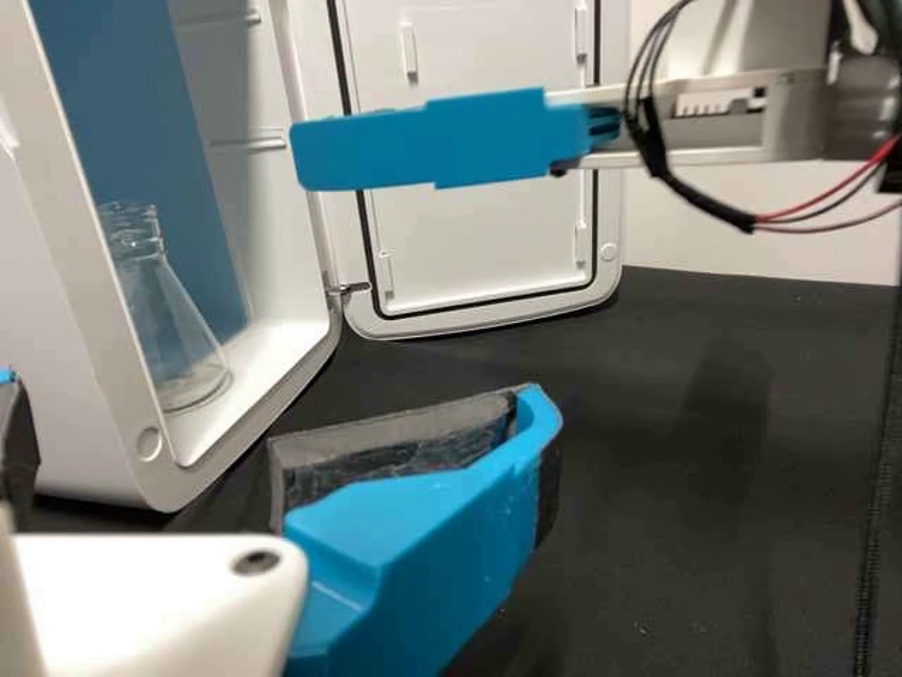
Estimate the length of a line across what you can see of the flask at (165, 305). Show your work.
Real size ≈ 13.7 cm
Edge pixels: (131, 205), (198, 401)
Size in the image = √((198 - 131)² + (401 - 205)²) = 207 px
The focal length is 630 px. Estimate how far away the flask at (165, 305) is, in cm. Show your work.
Depth = focal length · real size / size in the image = 630 · 13.7 / 207 = 41.7 cm
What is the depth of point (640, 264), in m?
0.695
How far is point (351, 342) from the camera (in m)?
0.591
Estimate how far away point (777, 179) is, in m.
0.612
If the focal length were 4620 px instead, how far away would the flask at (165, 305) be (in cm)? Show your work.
Depth = focal length · real size / size in the image = 4620 · 13.7 / 207 = 305.8 cm
